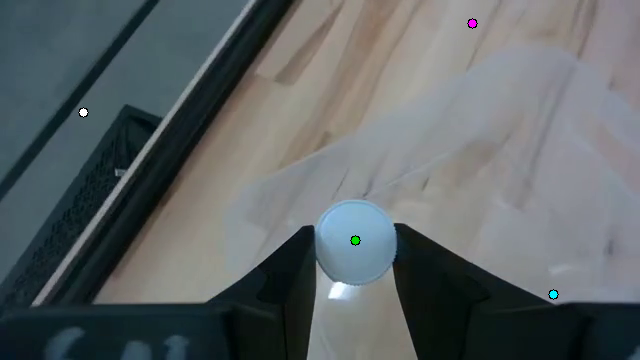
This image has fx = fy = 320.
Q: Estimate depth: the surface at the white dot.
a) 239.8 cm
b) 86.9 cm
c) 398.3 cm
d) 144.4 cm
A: d
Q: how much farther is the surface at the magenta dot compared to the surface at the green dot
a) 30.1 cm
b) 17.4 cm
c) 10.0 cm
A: b
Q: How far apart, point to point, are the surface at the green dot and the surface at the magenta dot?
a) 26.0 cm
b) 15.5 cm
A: a
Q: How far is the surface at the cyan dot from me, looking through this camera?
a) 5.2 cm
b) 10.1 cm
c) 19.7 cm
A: c
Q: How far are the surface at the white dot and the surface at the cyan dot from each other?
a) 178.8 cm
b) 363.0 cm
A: a
